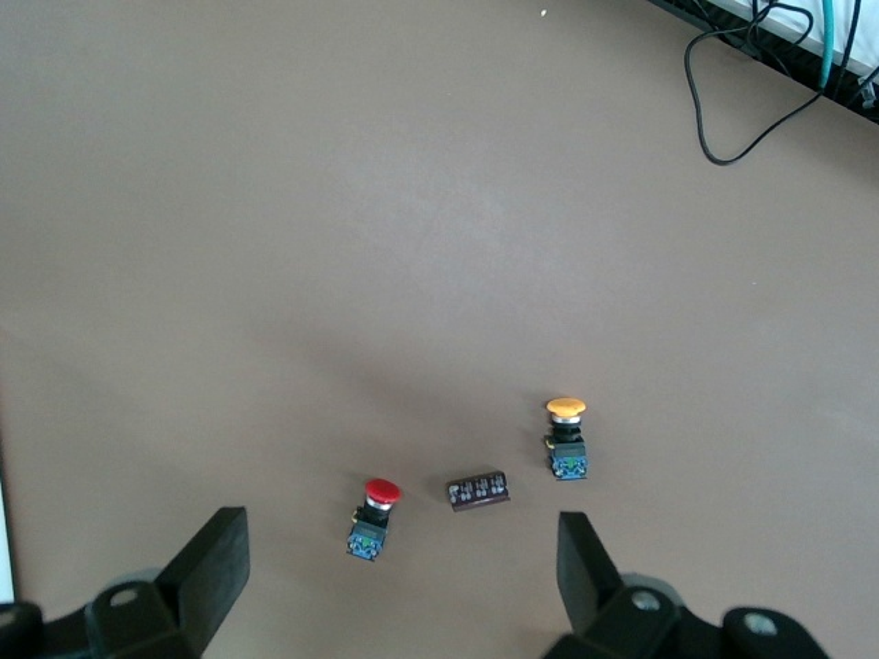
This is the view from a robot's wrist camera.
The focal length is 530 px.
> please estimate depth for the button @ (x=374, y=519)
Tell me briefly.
553 mm.
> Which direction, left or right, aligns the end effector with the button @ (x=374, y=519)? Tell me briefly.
I'd say left.
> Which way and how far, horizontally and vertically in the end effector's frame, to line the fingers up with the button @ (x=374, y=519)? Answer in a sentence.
Move the gripper 57 mm to the left and 181 mm down.
